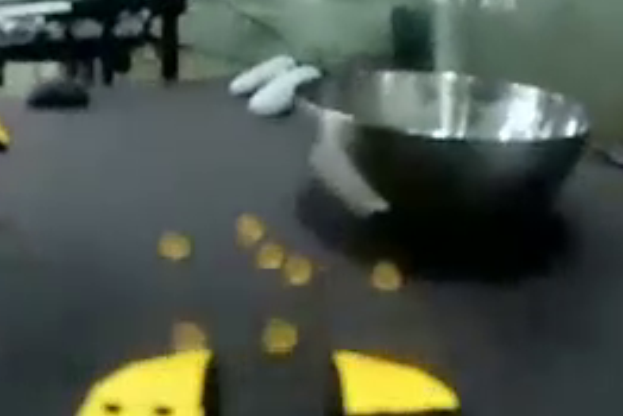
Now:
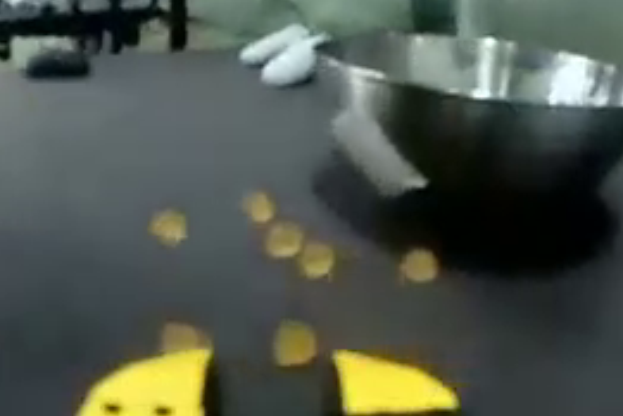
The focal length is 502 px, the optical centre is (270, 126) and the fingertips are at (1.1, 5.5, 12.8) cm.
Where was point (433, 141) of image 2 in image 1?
[397, 170]
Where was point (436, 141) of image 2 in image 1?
[399, 170]
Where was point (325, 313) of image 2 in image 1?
[306, 319]
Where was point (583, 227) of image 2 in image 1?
[542, 240]
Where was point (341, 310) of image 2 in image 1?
[321, 316]
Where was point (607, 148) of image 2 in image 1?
[551, 174]
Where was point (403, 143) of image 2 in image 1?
[368, 173]
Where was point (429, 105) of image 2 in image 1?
[392, 142]
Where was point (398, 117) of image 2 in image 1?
[364, 151]
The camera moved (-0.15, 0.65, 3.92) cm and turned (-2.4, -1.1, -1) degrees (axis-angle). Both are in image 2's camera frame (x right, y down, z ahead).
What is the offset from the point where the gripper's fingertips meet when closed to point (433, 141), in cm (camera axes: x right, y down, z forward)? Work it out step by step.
In image 1: (397, 170)
Lens distortion: too large to triangulate
Depth ≈ 20.3 cm
Right of the camera ≈ 6.8 cm
Down from the camera ≈ 0.6 cm
From the fingertips = (right, down, depth) - fingertips = (6.8, 0.6, 20.3) - (1.1, 5.5, 12.8) = (5.7, -4.9, 7.5) cm
Between the fingers? no
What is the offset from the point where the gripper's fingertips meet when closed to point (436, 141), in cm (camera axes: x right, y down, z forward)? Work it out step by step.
In image 1: (399, 170)
Lens distortion: too large to triangulate
Depth ≈ 20.2 cm
Right of the camera ≈ 6.9 cm
Down from the camera ≈ 0.6 cm
From the fingertips = (right, down, depth) - fingertips = (6.9, 0.6, 20.2) - (1.1, 5.5, 12.8) = (5.8, -4.9, 7.4) cm
Between the fingers? no
